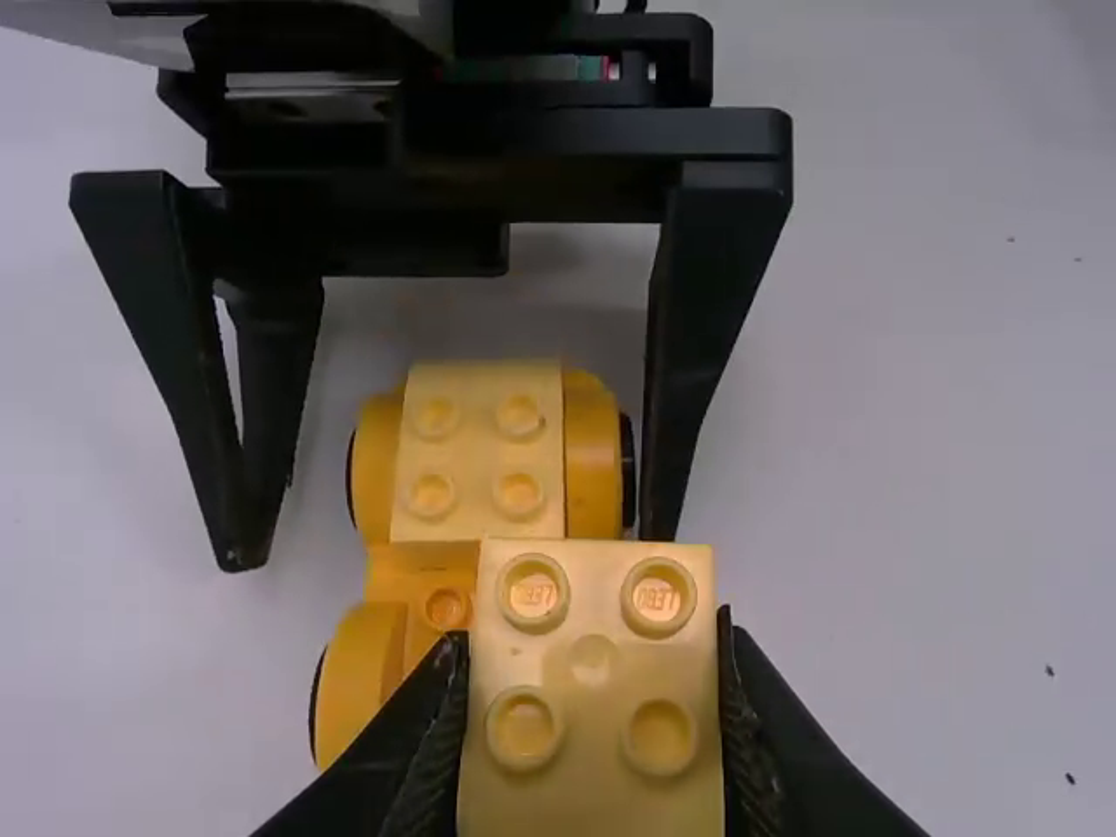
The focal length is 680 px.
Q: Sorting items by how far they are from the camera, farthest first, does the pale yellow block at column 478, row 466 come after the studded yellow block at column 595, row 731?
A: no
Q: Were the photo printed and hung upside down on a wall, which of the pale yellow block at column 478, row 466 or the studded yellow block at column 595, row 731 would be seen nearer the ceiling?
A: the studded yellow block
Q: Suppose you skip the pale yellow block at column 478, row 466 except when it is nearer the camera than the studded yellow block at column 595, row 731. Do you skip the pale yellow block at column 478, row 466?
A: yes
